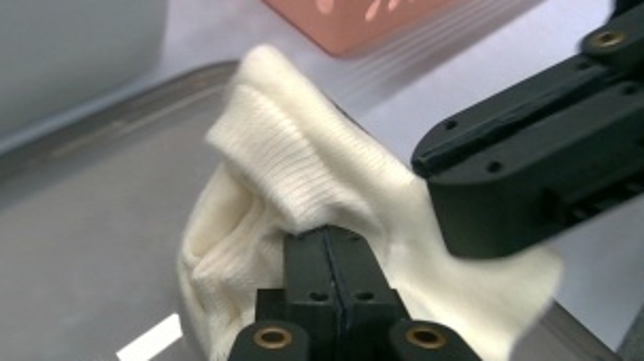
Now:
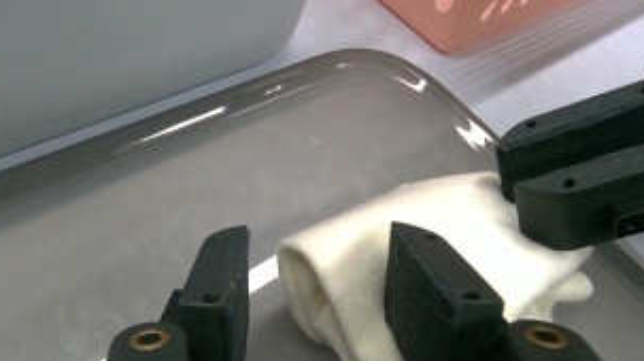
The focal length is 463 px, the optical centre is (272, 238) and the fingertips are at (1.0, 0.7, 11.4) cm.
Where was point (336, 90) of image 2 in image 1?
[213, 106]
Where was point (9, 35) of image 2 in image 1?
out of view
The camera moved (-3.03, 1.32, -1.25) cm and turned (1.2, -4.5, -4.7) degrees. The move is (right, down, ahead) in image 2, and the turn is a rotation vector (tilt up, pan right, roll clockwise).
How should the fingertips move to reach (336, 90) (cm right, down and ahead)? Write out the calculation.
Same point in image 1: (213, 106)
Lens distortion: small
Corrected for the turn = (213, 106) rotated by (-1.2, 4.5, 4.7) degrees = (260, 114)
Shift in x = 260 − 336 = -76 px
Pixels from centre = 260 − 272 = -12 px
Depth = (focal length × move right − pixels from centre × move ahead) ÷ shift = (463 × (-3.03) − (-12) × (-1.25)) ÷ (-76) = (-1402.89 − 15) ÷ (-76) = -1417.89 ÷ (-76) = 18.7 cm
Right of the camera = (x − centre x) × depth ÷ focal length = (336 − 272) × 18.7 ÷ 463 = 2.6 cm
Down from the camera = (y − centre y) × depth ÷ focal length = (90 − 238) × 18.7 ÷ 463 = -6.0 cm
From the fingertips = (right, down, depth) − fingertips = (2.6, -6.0, 18.7) − (1.0, 0.7, 11.4) = (1.6, -6.7, 7.3) cm
Would the fingertips close on that exact spot? no
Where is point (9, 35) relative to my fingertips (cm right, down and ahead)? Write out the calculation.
Same point in image 1: out of view, so can't triangulate
Depth by eye ≈ 11.0 cm
Right of the camera = (x − centre x) × depth ÷ focal length = (9 − 272) × 11.0 ÷ 463 = -6.2 cm
Down from the camera = (y − centre y) × depth ÷ focal length = (35 − 238) × 11.0 ÷ 463 = -4.8 cm
From the fingertips = (right, down, depth) − fingertips = (-6.2, -4.8, 11.0) − (1.0, 0.7, 11.4) = (-7.2, -5.5, -0.4) cm
Would the fingertips close on that exact spot? no
